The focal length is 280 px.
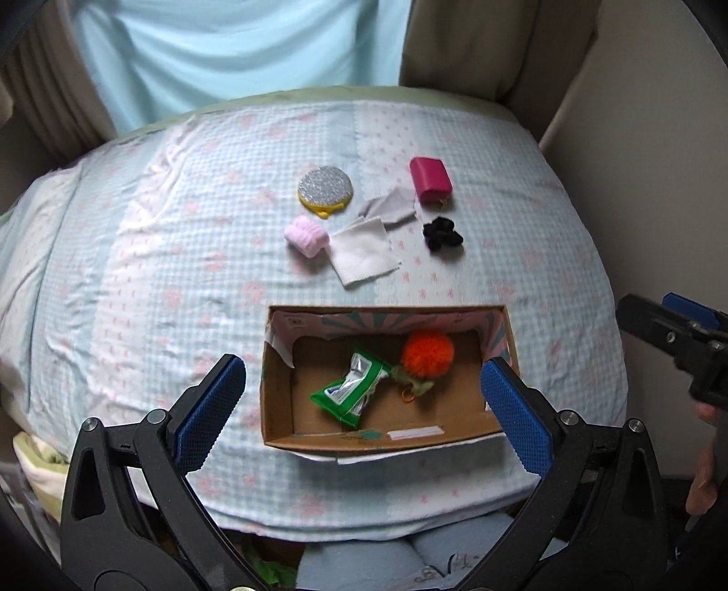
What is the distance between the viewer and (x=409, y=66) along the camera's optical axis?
2.185ft

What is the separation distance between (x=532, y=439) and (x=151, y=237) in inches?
25.50

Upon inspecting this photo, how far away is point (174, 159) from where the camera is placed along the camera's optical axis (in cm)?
54.3

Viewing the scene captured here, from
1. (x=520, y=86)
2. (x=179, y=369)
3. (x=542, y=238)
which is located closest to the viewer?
(x=179, y=369)

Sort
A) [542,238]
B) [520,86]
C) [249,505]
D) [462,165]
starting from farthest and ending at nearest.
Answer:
[520,86], [462,165], [542,238], [249,505]

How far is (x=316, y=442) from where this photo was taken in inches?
11.01

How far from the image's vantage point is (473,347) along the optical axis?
0.405m

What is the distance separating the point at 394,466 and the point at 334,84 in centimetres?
114.3

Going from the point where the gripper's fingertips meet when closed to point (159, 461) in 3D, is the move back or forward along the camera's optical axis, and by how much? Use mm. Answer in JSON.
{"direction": "back", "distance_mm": 83}

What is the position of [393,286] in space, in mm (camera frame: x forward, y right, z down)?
(453, 47, 9)

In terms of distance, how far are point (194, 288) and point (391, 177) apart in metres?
0.432

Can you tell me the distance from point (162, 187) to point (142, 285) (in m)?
0.250

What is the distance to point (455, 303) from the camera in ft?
1.455

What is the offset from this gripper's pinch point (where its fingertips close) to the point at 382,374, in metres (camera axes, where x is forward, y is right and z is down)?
(0.231, 0.024, 0.091)

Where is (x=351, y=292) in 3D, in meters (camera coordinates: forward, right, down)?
(0.445, -0.020, 0.019)

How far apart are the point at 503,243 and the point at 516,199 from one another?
0.139 m

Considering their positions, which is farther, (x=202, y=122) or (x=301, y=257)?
(x=202, y=122)

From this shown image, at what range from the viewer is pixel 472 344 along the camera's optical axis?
0.406 meters

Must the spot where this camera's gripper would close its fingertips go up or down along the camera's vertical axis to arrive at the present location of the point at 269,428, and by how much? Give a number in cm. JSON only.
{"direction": "down", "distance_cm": 13.2}

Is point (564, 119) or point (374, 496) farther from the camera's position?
point (564, 119)

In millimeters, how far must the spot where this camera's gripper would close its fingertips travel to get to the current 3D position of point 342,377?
272

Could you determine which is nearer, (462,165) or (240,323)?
(240,323)

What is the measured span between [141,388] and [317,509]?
13.83 inches

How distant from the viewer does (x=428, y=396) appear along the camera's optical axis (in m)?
0.375

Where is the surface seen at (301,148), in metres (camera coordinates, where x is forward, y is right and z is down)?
(0.563, -0.138, -0.292)

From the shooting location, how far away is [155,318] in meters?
0.396

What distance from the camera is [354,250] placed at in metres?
0.469
